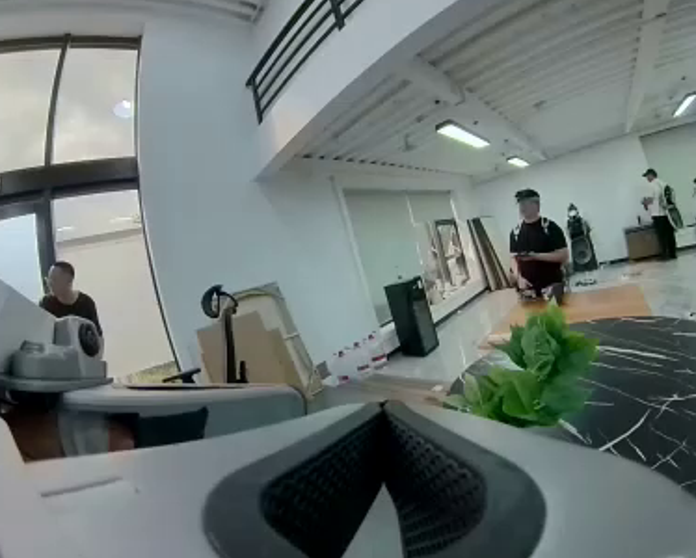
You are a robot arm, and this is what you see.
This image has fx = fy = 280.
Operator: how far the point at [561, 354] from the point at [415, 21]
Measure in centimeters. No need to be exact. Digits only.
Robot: 182
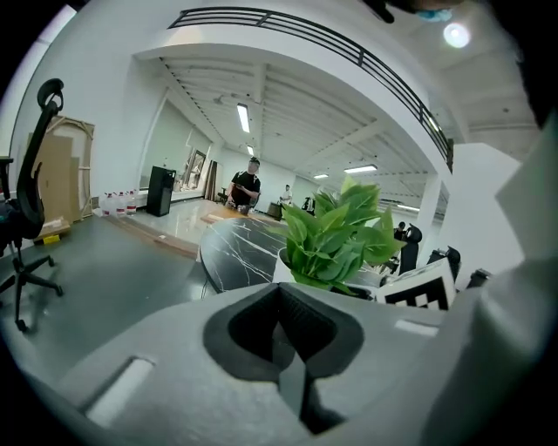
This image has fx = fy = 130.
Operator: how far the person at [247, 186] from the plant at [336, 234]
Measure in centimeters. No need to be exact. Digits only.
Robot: 219
